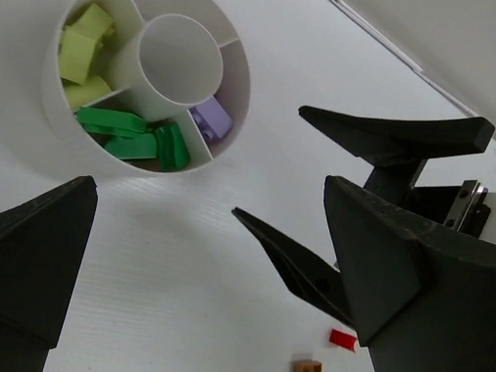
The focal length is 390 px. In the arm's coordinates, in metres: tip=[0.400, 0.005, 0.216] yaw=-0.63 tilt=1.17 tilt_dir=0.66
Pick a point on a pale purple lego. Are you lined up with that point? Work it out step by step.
Pale purple lego: pixel (214, 121)
Where the gripper would land, going straight down: (81, 202)
Offset right in the picture ≈ 0.076 m
Offset up in the picture ≈ 0.062 m
Picture right, in the arm's axes = (cos(yaw), sin(yaw)) = (cos(-0.63), sin(-0.63)) = (0.808, -0.589)
Picture up, in the arm's axes = (-sin(yaw), cos(yaw)) = (0.589, 0.808)
Move = offset right * picture right + offset up * picture up = 0.076 * (0.808, -0.589) + 0.062 * (0.589, 0.808) = (0.098, 0.005) m
Goal = tip + move = (0.400, 0.005) + (0.098, 0.005) = (0.498, 0.010) m
Distance to move = sqrt(0.098^2 + 0.005^2) = 0.098 m
Lined up (within 0.02 m)? 0.098 >= 0.02, so no
